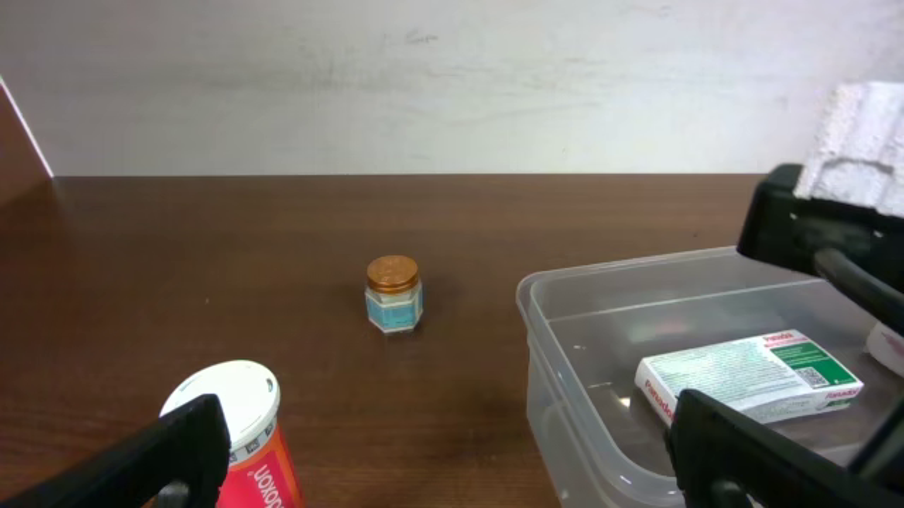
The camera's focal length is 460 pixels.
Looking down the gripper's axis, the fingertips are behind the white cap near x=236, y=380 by 5.6 cm.
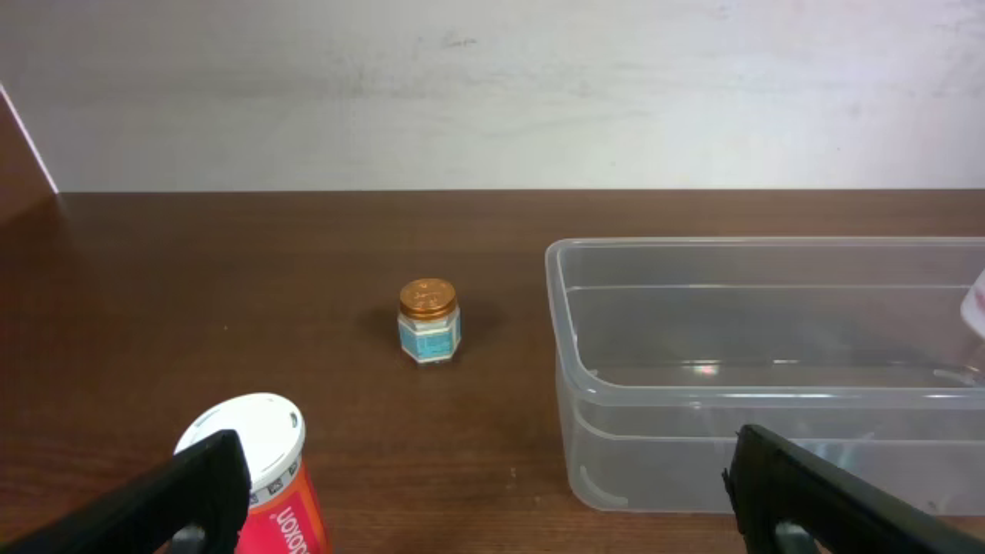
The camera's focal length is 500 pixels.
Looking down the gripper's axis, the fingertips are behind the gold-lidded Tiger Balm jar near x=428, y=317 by 22.2 cm.
